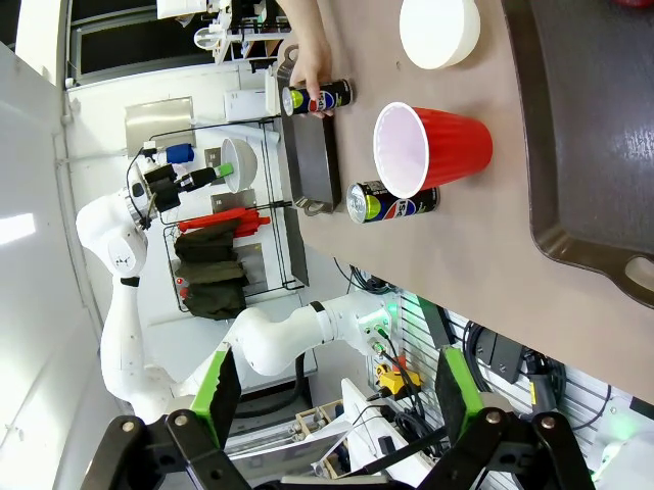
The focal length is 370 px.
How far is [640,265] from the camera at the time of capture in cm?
22.8

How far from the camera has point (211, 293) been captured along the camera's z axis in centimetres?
423.4

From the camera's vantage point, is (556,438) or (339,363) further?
(339,363)

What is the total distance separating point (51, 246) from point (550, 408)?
3.928 meters

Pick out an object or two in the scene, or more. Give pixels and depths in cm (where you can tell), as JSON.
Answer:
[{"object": "red cup", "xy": [429, 148], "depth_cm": 32.1}, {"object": "can", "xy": [393, 202]}]

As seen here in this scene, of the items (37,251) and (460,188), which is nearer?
(460,188)

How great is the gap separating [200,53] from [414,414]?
4.275 meters

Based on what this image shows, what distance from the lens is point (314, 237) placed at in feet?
3.211

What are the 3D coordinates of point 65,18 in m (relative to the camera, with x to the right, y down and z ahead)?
(-3.117, -2.784, 2.939)

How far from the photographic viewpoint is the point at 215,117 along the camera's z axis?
3926mm

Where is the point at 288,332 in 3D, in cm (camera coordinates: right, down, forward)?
(-9.8, 19.7, 90.1)

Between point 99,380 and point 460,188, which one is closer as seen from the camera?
point 460,188

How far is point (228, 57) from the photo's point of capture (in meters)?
3.548

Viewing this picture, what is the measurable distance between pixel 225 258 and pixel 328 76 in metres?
3.913

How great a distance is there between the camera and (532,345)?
36.7 cm

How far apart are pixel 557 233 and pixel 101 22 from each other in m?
4.907

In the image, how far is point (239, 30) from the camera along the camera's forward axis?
2.503m

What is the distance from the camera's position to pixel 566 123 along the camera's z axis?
0.273 m
